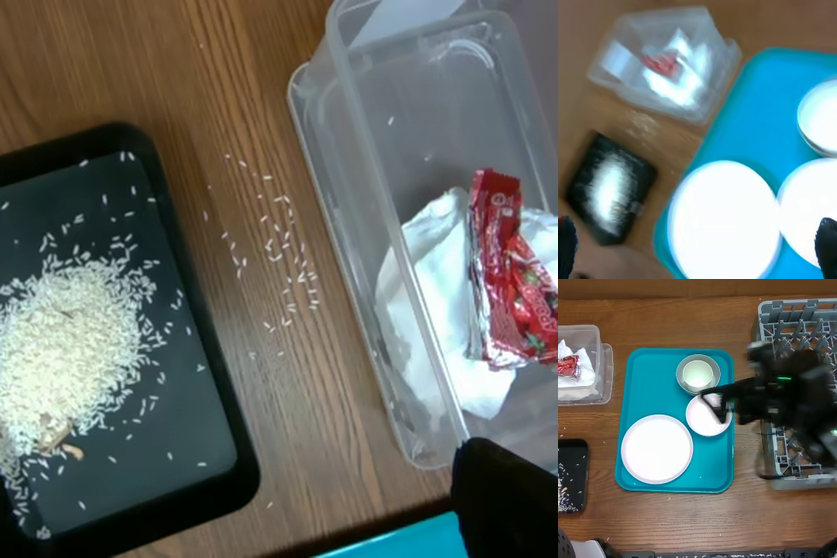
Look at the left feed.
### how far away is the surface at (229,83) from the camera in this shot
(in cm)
approximately 37.0 cm

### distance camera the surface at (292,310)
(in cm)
approximately 38.4 cm

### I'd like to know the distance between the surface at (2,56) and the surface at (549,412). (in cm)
approximately 49.5 cm

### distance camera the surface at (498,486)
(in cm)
approximately 8.6 cm

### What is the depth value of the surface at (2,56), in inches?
approximately 13.1 in

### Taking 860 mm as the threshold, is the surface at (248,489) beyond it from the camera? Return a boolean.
false

